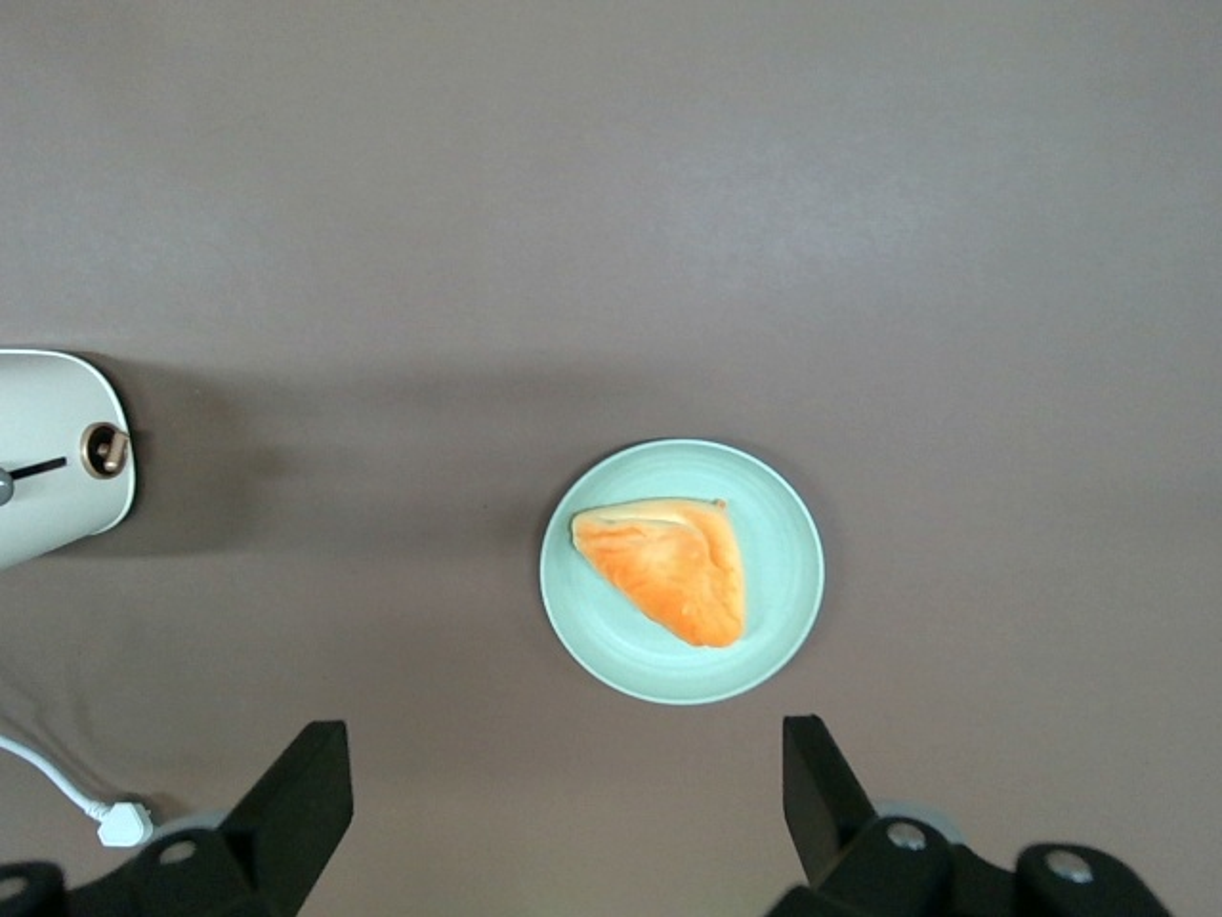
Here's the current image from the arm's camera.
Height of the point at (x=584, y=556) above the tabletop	25 mm
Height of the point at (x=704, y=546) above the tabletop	32 mm
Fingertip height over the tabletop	376 mm
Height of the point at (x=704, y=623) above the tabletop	30 mm
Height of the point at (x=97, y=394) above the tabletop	28 mm
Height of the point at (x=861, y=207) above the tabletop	0 mm
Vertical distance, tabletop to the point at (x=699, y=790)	0 mm
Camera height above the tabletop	516 mm
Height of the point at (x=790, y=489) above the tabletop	16 mm
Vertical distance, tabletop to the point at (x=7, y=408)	99 mm
